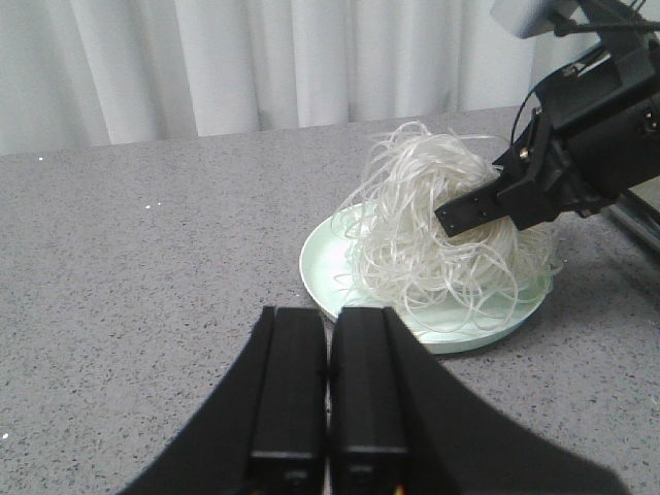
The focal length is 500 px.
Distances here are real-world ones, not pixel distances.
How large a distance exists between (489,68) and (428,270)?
0.462 meters

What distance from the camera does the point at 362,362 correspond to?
9.6 centimetres

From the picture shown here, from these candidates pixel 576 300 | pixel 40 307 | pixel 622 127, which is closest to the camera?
pixel 622 127

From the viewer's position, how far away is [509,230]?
0.324 m

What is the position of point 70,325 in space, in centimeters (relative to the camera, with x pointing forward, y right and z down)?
(37.4, -19.1, 7.4)

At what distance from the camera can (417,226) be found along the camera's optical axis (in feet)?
1.103

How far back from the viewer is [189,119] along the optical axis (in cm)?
70.2

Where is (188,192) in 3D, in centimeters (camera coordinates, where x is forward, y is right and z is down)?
(54.7, -15.4, -3.5)

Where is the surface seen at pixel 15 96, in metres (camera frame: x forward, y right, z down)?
(0.654, -0.404, -0.165)

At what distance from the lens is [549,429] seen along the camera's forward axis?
0.924 ft

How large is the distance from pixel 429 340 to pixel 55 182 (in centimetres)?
48.1

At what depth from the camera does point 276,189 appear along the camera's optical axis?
21.44 inches

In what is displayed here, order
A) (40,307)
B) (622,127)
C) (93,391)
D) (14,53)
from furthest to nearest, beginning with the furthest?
(14,53) → (40,307) → (93,391) → (622,127)

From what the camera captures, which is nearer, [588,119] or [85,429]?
[588,119]

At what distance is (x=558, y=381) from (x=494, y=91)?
496 mm

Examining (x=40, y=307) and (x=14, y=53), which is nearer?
(x=40, y=307)

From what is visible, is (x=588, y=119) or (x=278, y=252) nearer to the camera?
(x=588, y=119)

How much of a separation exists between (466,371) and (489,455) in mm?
267

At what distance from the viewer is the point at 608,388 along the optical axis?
30.3 cm

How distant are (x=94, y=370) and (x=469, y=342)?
24.4cm

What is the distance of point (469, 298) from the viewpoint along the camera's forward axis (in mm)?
331

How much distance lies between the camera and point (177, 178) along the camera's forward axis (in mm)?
576

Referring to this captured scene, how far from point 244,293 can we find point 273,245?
0.066 m
